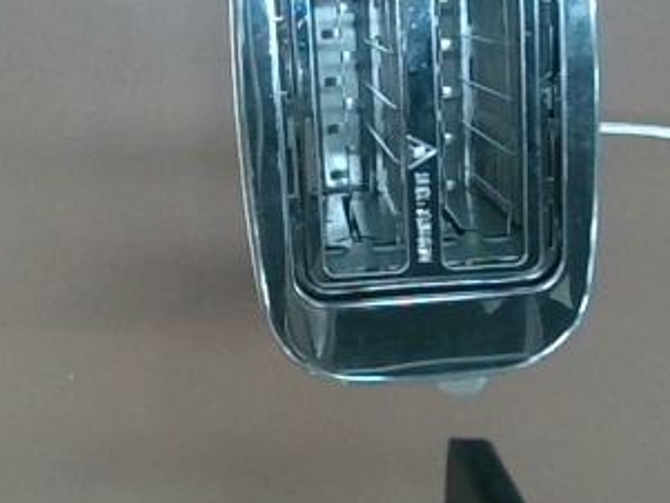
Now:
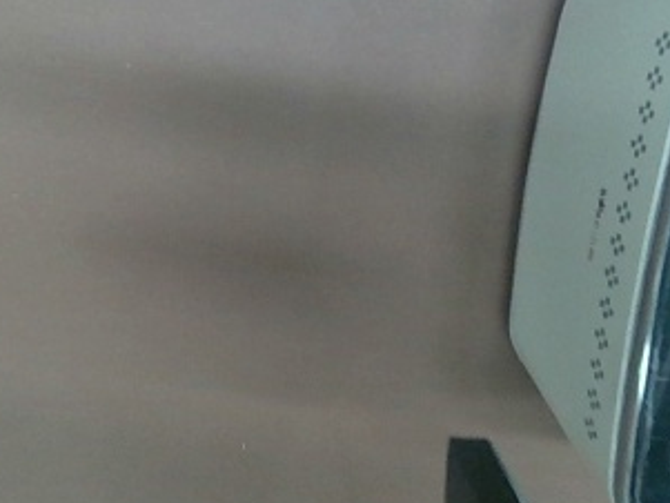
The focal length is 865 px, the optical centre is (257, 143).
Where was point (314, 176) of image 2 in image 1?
[78, 125]
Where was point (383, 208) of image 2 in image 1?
[143, 142]
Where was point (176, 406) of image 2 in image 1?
[6, 348]
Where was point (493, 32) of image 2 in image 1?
out of view
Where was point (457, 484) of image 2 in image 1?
on the gripper
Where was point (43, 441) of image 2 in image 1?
out of view
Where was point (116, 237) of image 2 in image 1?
out of view
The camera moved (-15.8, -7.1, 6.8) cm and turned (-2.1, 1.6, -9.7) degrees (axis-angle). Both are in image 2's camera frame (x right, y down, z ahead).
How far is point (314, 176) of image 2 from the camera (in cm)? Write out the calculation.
In image 1: (78, 125)
Lens distortion: small
Corrected for the turn = (78, 125) rotated by (2.1, -1.6, 9.7) degrees = (61, 61)
Disparity in x = 61 - 314 = -253 px
Pixels from centre = 61 - 257 = -196 px
Depth = (focal length * move right - pixels from centre * move ahead) / disparity = (865 * (-15.8) - (-196) * 6.8) / (-253) = (-13667 - (-1332.8)) / (-253) = -12334.2 / (-253) = 48.8 cm
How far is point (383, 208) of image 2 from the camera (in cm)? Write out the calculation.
In image 1: (143, 142)
Lens distortion: small
Corrected for the turn = (143, 142) rotated by (2.1, -1.6, 9.7) degrees = (123, 89)
Disparity in x = 123 - 383 = -260 px
Pixels from centre = 123 - 257 = -134 px
Depth = (focal length * move right - pixels from centre * move ahead) / disparity = (865 * (-15.8) - (-134) * 6.8) / (-260) = (-13667 - (-911.2)) / (-260) = -12755.8 / (-260) = 49.1 cm
